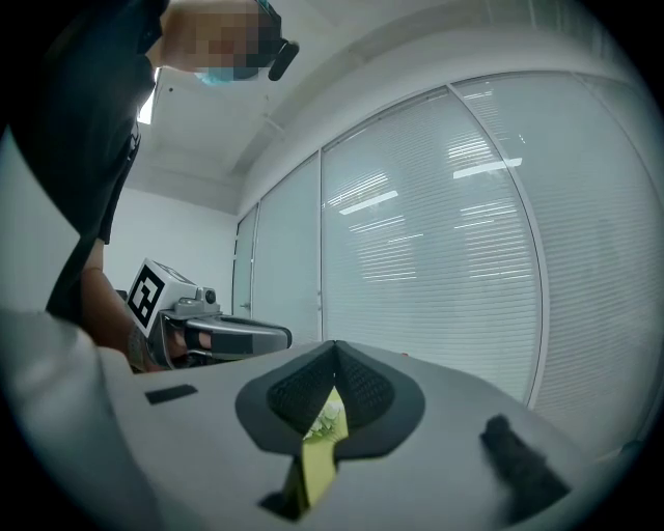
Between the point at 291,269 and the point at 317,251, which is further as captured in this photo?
the point at 291,269

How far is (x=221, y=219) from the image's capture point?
232.3cm

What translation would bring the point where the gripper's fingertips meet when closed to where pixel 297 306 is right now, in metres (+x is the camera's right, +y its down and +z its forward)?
(-0.269, 0.264, 1.020)

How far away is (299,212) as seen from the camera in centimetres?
125.5

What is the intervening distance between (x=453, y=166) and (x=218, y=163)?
3.624 metres

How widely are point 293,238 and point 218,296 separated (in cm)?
188.0

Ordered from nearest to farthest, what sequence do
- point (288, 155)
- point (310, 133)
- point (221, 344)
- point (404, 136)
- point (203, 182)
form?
point (221, 344) < point (404, 136) < point (310, 133) < point (288, 155) < point (203, 182)

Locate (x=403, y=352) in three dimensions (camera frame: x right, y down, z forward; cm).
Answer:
(32.4, 41.5, 64.4)

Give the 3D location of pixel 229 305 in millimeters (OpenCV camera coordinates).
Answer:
(-1699, 674, 2223)

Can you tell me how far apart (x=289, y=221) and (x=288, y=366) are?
1.381 metres

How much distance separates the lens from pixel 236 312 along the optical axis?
6.703 feet

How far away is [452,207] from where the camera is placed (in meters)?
0.570

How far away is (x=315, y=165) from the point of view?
3.975ft

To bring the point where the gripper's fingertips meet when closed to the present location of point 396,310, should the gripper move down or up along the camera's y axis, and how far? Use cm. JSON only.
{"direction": "down", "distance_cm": 16.8}

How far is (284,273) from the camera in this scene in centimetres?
127.7

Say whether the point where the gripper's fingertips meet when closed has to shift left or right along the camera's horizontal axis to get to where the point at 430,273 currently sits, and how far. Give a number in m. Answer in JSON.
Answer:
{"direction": "right", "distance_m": 0.425}

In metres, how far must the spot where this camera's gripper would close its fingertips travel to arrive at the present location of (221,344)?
0.106

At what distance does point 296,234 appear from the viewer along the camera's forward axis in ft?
4.063

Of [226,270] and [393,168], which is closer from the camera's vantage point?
[393,168]

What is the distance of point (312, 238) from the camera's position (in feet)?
3.620

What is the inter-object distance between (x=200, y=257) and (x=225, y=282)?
1.861 feet

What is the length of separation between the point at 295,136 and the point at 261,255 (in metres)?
1.507

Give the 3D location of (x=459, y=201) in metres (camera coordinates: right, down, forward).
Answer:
(0.548, -0.275, 0.551)

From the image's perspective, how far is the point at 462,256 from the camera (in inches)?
21.12

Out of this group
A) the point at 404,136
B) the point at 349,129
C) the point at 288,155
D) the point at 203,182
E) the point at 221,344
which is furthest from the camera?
the point at 203,182

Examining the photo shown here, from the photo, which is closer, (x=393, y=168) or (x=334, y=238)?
(x=393, y=168)

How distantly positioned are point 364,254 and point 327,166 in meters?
0.815
